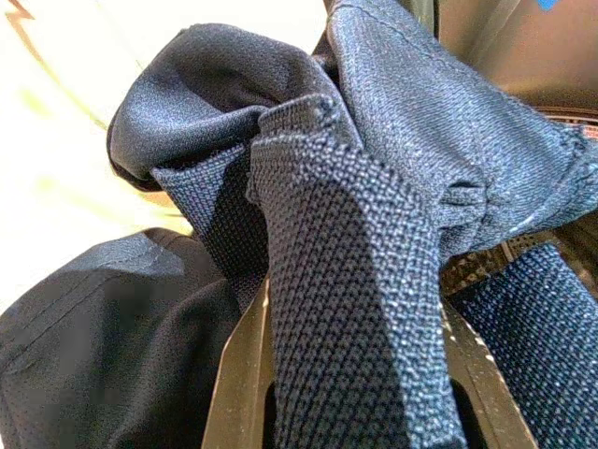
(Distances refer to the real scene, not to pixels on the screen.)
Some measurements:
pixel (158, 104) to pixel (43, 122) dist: 0.209 metres
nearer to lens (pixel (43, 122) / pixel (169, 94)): pixel (169, 94)
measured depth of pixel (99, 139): 0.269 metres
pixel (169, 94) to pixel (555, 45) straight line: 0.232 metres
